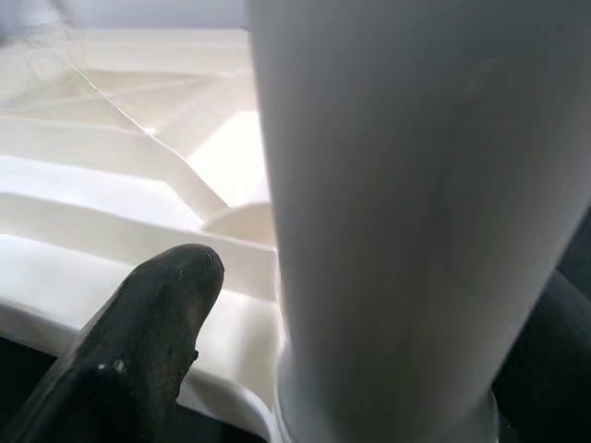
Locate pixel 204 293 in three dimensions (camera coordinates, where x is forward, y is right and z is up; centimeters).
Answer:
(8.3, -2.0, -1.7)

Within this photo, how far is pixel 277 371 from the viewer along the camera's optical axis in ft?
0.290

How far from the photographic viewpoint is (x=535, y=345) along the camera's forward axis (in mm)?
60

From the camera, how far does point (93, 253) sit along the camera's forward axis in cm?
16.7

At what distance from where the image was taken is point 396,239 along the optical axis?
4.7cm

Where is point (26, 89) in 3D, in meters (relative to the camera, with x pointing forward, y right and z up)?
(0.328, -0.239, 0.114)

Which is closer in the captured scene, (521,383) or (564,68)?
(564,68)

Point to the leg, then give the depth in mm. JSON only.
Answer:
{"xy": [397, 212], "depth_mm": 45}

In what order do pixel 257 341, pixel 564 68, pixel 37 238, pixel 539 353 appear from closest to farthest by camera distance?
pixel 564 68
pixel 539 353
pixel 257 341
pixel 37 238

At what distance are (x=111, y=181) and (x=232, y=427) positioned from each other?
17.0 cm

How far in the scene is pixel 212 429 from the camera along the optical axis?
11.4cm

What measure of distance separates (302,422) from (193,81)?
0.956 feet

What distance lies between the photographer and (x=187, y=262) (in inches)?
3.16

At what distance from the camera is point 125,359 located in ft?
0.183

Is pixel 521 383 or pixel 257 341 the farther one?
pixel 257 341

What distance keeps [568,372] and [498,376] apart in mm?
10

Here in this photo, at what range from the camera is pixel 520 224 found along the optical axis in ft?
0.154

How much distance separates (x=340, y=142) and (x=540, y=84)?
0.022 meters
